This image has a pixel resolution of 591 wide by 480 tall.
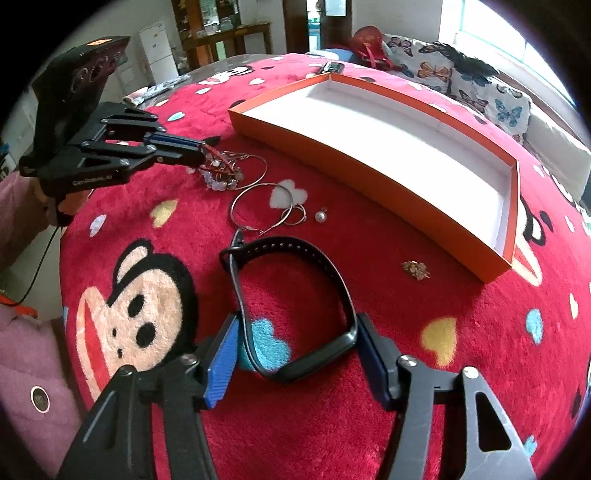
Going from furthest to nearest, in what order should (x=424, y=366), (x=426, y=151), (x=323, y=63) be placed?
1. (x=323, y=63)
2. (x=426, y=151)
3. (x=424, y=366)

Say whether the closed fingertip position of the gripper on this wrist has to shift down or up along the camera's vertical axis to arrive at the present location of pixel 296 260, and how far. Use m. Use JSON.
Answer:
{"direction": "up", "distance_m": 0.033}

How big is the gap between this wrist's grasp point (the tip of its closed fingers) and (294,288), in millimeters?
18

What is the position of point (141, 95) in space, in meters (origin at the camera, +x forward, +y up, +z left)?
(0.435, 0.487, 0.472)

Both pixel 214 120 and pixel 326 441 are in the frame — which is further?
pixel 214 120

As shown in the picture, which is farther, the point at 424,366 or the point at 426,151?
the point at 426,151

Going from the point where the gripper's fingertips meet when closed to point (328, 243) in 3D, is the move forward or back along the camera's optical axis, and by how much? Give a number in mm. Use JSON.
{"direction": "forward", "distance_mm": 21}

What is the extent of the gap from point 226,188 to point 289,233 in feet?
0.246

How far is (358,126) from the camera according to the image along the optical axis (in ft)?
0.727

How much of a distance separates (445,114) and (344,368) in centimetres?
30.2

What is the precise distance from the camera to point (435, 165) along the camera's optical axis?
0.185 meters

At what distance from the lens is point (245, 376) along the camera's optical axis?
4.37 inches

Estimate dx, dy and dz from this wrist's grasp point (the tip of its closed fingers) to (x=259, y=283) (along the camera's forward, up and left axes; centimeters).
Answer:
(1.0, 1.9, 2.4)

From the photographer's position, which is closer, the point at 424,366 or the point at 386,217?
the point at 424,366

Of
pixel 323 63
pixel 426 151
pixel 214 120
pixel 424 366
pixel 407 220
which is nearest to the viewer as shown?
pixel 424 366

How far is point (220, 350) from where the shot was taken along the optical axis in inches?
3.25

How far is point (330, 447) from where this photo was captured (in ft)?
0.288

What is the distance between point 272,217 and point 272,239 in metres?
0.029

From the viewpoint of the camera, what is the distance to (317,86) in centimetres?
27.4

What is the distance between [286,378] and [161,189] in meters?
0.208

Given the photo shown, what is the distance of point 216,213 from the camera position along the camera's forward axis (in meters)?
0.171

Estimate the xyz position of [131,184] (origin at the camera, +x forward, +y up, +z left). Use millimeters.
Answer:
(209, 85, 198)

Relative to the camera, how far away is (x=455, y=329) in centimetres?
11.3

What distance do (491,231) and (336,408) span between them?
18.6cm

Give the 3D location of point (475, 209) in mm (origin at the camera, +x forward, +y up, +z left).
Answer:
(155, 41, -162)

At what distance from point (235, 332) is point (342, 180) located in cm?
13.6

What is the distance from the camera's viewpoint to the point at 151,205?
7.30 inches
